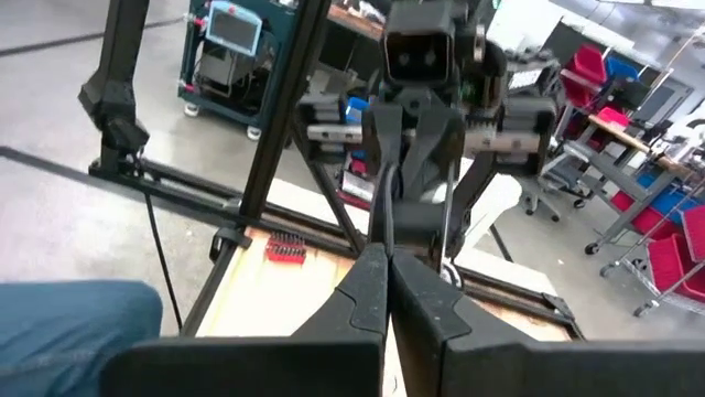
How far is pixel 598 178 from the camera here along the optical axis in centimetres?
366.2

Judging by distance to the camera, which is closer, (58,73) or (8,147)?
(8,147)

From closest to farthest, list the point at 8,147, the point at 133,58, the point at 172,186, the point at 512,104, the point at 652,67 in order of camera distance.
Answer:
the point at 512,104
the point at 133,58
the point at 172,186
the point at 8,147
the point at 652,67

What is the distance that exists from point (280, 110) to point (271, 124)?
0.086 feet

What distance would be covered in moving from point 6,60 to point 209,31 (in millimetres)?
1204

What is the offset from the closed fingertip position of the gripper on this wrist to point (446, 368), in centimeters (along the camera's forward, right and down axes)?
(-5.1, 0.5, 0.9)

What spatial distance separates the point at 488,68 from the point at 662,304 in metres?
3.67

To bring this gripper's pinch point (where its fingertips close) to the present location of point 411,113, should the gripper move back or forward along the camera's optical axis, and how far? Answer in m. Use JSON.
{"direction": "forward", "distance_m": 0.140}

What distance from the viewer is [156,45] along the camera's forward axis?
310.0 cm

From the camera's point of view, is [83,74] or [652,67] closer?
[83,74]

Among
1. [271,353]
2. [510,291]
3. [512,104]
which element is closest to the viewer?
[271,353]

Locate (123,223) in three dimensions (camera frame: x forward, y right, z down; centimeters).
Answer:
(148.0, -96.4, 9.6)

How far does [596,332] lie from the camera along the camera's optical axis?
2246 mm

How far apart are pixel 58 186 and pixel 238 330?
150.5cm

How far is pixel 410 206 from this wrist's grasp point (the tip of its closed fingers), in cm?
9.3

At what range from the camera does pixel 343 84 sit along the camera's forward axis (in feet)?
10.36

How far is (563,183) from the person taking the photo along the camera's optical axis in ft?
11.38

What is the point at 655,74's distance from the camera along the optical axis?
13.526ft

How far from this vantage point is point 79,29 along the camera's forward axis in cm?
278.6

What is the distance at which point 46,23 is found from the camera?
2.64 m

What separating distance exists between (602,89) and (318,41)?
458.1cm

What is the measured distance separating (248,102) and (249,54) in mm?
423

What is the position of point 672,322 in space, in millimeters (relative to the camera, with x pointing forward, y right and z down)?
(2733, 2464, 945)

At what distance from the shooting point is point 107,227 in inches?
56.50

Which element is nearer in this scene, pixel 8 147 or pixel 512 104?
pixel 512 104

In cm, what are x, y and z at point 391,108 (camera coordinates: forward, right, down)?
(24.1, 2.5, -6.2)

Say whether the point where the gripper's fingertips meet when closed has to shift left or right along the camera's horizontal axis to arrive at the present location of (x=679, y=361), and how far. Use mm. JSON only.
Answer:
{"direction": "right", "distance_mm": 22}
